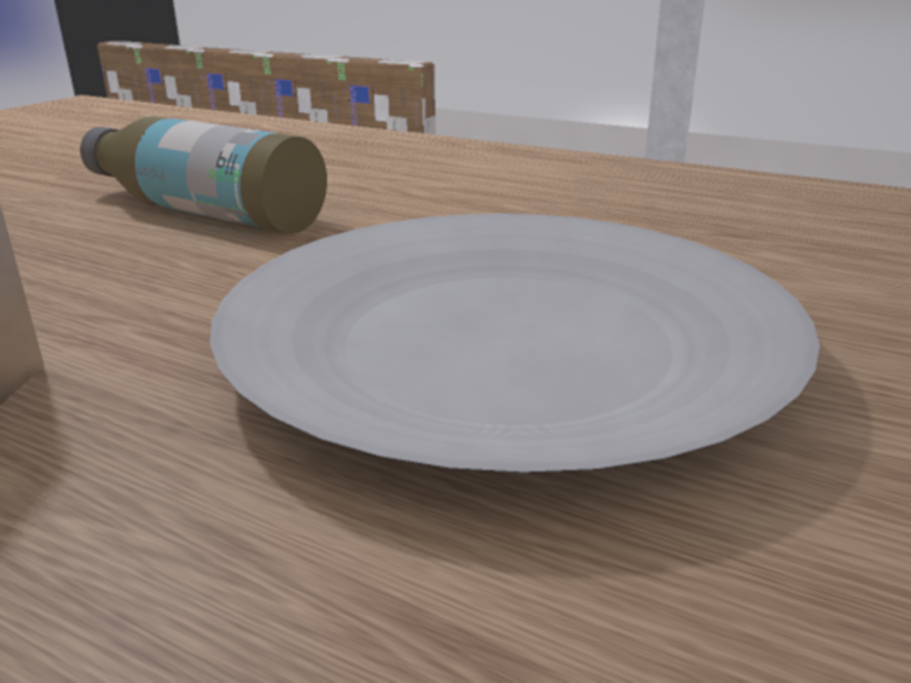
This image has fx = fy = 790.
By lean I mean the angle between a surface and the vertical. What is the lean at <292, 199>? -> about 0 degrees
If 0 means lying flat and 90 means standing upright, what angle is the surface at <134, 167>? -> about 83 degrees
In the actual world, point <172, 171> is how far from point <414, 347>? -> about 215 millimeters
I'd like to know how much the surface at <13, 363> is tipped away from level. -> about 90 degrees
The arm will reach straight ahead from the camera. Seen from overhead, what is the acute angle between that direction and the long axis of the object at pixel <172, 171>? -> about 58 degrees
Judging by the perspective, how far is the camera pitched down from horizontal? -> about 27 degrees
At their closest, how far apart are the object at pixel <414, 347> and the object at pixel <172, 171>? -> about 60 millimeters
